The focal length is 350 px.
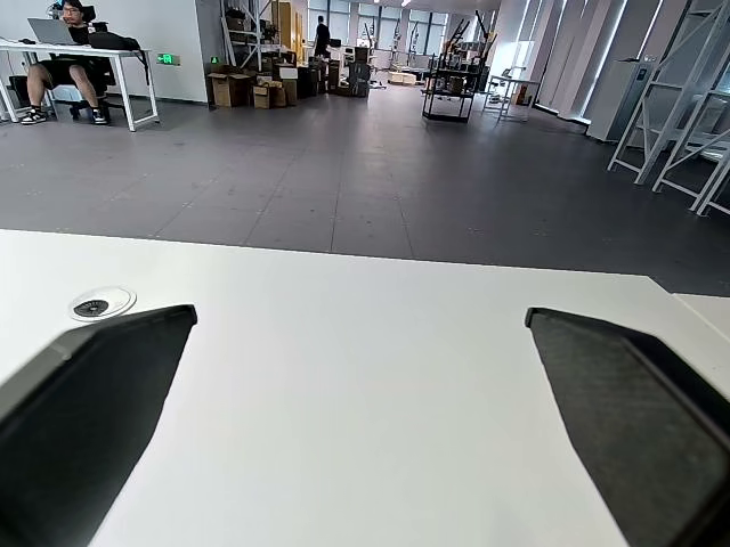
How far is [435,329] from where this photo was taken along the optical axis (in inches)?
14.47

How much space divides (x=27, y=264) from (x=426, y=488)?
47.8cm

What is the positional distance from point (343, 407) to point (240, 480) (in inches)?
3.49

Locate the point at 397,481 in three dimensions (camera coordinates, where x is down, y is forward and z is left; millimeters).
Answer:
(128, 235, -22)

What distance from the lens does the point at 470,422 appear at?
27.9 centimetres

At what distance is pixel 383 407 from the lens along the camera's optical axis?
0.928 feet

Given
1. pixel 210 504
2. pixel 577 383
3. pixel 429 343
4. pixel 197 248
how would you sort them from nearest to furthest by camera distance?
pixel 577 383, pixel 210 504, pixel 429 343, pixel 197 248

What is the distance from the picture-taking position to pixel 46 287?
361mm

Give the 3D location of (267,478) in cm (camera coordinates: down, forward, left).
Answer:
(12.2, 22.8, 6.4)

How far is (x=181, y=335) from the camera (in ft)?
0.304

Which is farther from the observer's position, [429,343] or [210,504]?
[429,343]

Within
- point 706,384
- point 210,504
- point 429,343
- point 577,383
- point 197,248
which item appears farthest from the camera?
point 197,248

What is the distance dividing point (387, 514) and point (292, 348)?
6.34 inches

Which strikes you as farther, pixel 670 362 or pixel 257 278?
pixel 257 278

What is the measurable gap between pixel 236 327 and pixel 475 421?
0.234 meters

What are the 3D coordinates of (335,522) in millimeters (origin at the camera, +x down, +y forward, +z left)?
(140, 211, 17)

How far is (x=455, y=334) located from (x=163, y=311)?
1.038 feet

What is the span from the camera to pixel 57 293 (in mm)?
356

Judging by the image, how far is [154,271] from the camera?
403 millimetres

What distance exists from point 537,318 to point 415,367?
23.7cm

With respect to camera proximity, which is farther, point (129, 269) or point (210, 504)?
point (129, 269)

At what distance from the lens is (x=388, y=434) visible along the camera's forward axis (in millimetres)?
263

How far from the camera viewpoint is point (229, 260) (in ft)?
1.440
